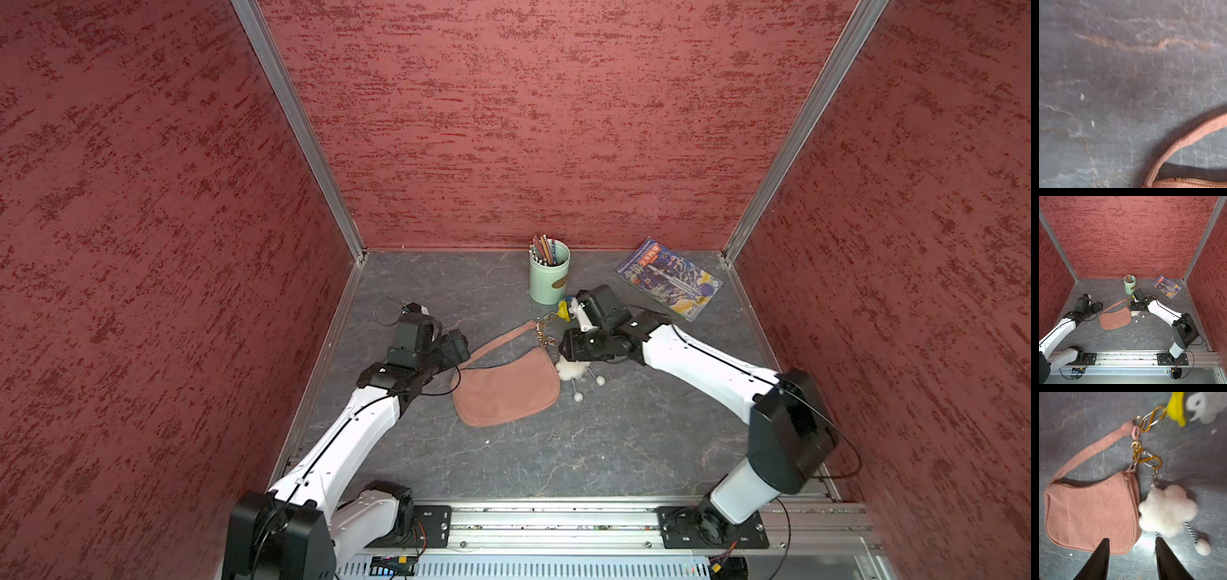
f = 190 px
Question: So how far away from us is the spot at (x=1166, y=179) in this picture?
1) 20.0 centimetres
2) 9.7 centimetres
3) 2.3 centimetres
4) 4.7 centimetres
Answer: 1

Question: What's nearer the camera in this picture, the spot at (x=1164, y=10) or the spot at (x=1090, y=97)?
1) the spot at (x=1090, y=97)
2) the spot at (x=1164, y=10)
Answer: 1

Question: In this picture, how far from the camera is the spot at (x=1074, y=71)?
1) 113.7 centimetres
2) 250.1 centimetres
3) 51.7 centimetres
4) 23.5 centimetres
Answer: 4

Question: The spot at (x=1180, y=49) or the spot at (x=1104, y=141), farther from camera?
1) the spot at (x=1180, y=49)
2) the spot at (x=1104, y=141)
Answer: 1

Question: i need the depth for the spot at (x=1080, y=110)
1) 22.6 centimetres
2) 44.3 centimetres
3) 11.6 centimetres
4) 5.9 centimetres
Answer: 1

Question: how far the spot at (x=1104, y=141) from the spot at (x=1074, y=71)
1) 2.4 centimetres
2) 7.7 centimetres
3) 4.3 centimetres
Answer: 2

